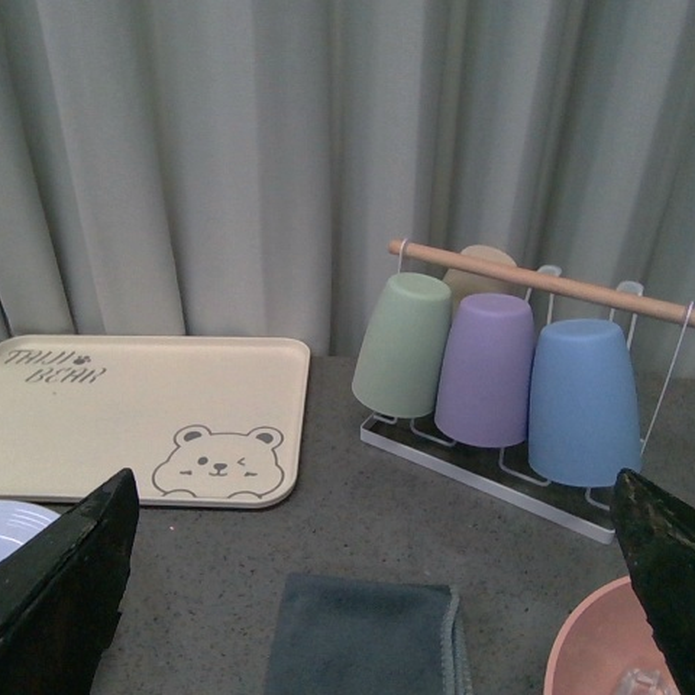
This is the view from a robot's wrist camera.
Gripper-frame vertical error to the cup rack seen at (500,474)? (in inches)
10.4 down
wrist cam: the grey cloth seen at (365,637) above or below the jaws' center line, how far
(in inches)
10.5 down
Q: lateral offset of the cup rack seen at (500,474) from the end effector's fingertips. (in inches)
5.8 to the right
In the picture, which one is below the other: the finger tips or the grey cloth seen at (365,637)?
the grey cloth seen at (365,637)
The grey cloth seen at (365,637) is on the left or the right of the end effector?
right
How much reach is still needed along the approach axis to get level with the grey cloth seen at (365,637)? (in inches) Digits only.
5.8
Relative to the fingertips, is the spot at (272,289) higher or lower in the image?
higher
